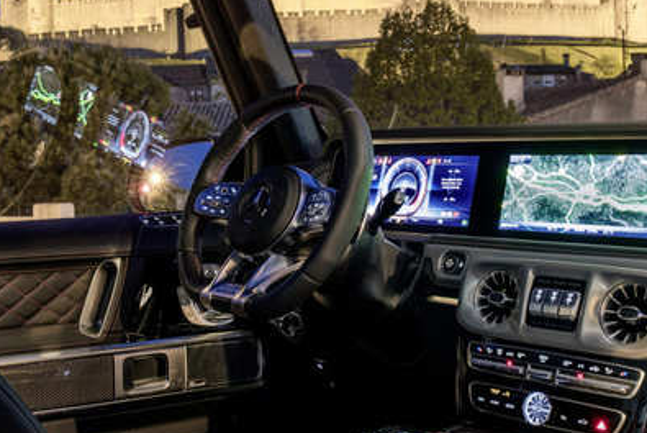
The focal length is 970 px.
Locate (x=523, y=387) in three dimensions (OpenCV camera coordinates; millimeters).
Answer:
(439, 376, 2165)

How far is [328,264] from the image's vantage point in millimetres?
1713

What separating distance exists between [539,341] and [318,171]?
0.61 m

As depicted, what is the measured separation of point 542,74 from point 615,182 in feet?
63.8

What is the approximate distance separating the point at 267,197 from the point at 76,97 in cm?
197

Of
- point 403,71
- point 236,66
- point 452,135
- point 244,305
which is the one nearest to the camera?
point 244,305

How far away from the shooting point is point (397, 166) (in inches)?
108

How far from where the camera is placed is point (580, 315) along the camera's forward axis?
6.82 ft

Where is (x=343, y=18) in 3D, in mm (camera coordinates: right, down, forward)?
(735, -7386, 36027)

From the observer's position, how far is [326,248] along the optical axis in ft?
5.63

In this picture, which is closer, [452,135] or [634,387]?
[634,387]

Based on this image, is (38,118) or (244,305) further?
(38,118)

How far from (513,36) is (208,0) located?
3893 cm

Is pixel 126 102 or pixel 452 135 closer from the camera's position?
pixel 452 135

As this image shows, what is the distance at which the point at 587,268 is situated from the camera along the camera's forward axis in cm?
211

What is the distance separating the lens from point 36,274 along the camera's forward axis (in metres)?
2.69

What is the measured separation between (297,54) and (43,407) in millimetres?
1425

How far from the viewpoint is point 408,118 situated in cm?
318

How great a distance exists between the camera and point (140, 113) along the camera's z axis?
3.60 meters

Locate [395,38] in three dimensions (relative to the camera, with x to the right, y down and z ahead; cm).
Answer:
(220, -543, 2947)

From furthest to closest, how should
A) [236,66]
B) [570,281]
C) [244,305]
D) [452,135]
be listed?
1. [236,66]
2. [452,135]
3. [570,281]
4. [244,305]

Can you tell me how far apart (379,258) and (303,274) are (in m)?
0.47

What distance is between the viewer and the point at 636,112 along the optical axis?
2.66 m
